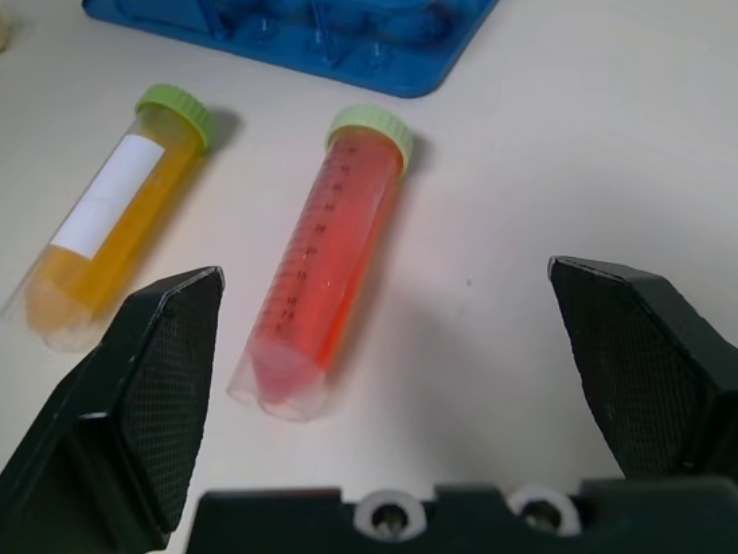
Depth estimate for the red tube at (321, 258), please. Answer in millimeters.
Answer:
About 180 millimeters.
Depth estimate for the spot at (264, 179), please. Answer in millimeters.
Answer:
About 229 millimeters.
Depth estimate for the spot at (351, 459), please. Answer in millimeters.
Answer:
About 163 millimeters.
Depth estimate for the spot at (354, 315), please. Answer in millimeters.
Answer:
About 189 millimeters.
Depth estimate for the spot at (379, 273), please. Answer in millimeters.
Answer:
About 197 millimeters.
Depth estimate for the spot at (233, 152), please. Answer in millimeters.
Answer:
About 240 millimeters.
